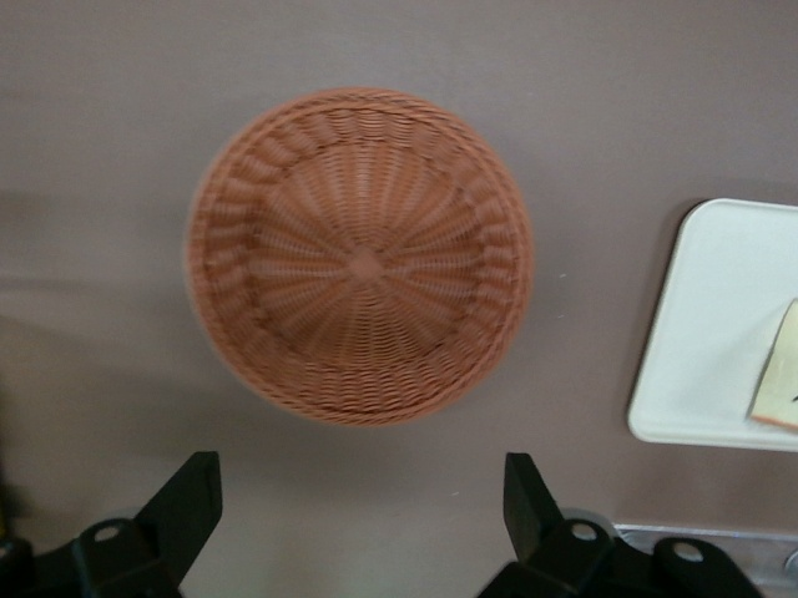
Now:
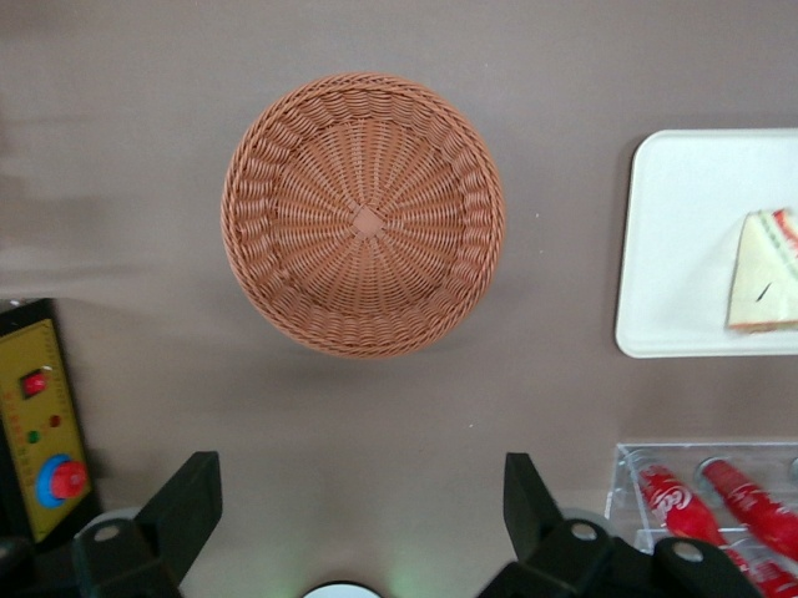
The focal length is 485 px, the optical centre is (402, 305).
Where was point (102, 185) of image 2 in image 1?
[39, 181]
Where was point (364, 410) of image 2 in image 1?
[337, 468]
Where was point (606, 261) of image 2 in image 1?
[631, 333]
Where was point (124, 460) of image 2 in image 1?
[47, 500]
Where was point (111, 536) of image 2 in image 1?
on the gripper
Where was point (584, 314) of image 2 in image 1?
[597, 388]
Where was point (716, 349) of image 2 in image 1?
[733, 438]
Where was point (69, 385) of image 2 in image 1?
out of view
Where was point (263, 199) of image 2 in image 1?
[242, 225]
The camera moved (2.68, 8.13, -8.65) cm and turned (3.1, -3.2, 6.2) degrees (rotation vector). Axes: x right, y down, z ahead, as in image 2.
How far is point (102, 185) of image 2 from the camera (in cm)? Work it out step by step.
Same point in image 1: (39, 181)
Lens distortion: small
With the camera's turn undone = (39, 181) rotated by (-3.1, 3.2, -6.2) degrees = (74, 249)
Shift in y = 249 − 185 = 64 px
Pixels from centre = 249 − 305 = -56 px
Depth = (focal length × move down − pixels from centre × move ahead) / shift = (485 × 8.13 − (-56) × (-8.65)) / 64 = (3943.05 − 484.4) / 64 = 3458.65 / 64 = 54.0 cm
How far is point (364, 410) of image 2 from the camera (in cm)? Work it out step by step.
Same point in image 1: (337, 468)
Lens distortion: small
With the camera's turn undone = (337, 468) rotated by (-3.1, 3.2, -6.2) degrees = (383, 502)
Shift in y = 502 − 410 = 92 px
Pixels from centre = 502 − 305 = 197 px
Depth = (focal length × move down − pixels from centre × move ahead) / shift = (485 × 8.13 − 197 × (-8.65)) / 92 = (3943.05 − (-1704.05)) / 92 = 5647.1 / 92 = 61.4 cm
